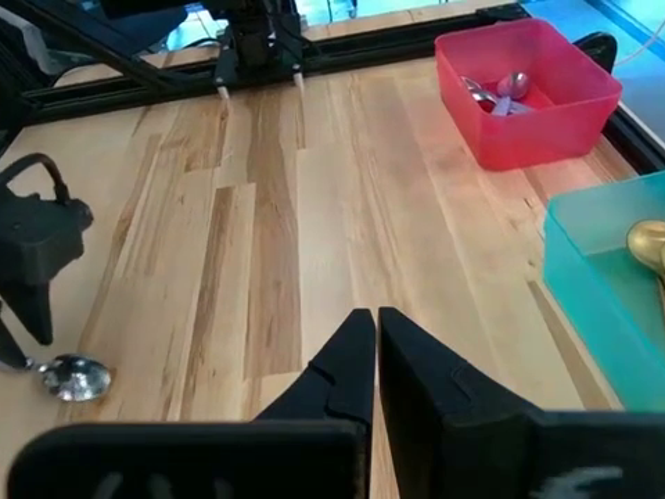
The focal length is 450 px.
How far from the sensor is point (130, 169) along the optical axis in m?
0.54

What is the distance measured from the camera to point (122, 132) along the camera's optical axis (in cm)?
60.3

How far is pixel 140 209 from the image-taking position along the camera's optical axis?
48.0 cm

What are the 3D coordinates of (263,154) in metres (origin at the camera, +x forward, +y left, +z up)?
(0.520, 0.079, 0.110)

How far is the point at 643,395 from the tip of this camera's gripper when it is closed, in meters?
0.23

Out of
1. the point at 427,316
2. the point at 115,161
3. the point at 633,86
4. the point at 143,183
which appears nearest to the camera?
the point at 427,316

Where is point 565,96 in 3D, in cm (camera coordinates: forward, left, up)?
(47.3, -24.7, 16.2)

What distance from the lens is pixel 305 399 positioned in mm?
62

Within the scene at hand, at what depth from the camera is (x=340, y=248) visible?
40.2 centimetres

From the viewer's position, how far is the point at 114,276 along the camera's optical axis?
1.365 feet

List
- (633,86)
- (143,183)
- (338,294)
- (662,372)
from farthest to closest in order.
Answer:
(633,86) > (143,183) > (338,294) > (662,372)

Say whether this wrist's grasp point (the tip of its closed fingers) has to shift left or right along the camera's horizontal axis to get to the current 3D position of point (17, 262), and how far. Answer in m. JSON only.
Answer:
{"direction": "left", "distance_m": 0.206}

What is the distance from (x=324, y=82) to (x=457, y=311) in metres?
0.41

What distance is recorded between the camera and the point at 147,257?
0.43m

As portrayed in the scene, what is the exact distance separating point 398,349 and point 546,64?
0.53 metres

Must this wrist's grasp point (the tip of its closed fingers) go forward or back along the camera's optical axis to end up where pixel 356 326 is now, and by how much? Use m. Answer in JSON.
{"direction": "back", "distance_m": 0.018}

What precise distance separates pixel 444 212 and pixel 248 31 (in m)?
0.38

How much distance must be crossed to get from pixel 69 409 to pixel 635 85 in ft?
8.24

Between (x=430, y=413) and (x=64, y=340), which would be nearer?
(x=430, y=413)

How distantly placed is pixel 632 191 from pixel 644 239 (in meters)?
0.04

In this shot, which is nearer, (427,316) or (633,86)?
(427,316)

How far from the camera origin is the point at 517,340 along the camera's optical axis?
317 mm

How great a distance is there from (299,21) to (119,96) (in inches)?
11.40

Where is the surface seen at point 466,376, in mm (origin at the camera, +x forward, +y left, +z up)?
(70, -21, -20)

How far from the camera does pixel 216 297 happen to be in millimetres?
382

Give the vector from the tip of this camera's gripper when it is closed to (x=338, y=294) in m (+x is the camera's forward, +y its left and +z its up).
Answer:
(0.258, 0.005, -0.018)
